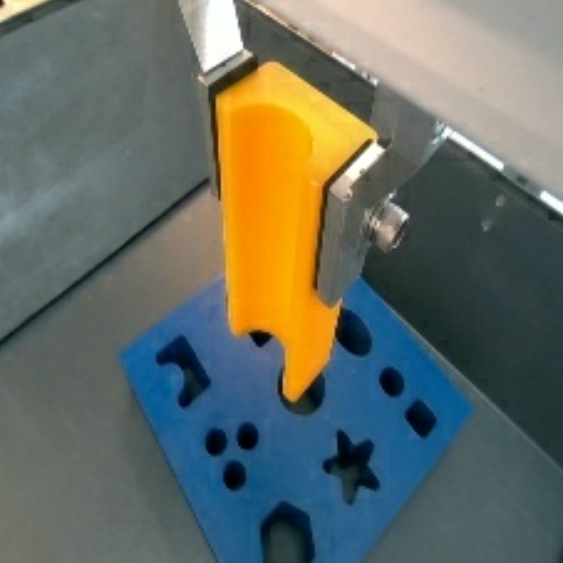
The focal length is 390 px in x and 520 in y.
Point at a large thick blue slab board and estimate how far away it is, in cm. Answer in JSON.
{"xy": [288, 504], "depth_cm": 30.4}
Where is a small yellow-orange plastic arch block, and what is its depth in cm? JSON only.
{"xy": [281, 140], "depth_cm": 13.4}
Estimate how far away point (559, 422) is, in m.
0.358
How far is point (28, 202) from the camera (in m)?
0.419
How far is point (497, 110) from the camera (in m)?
0.065
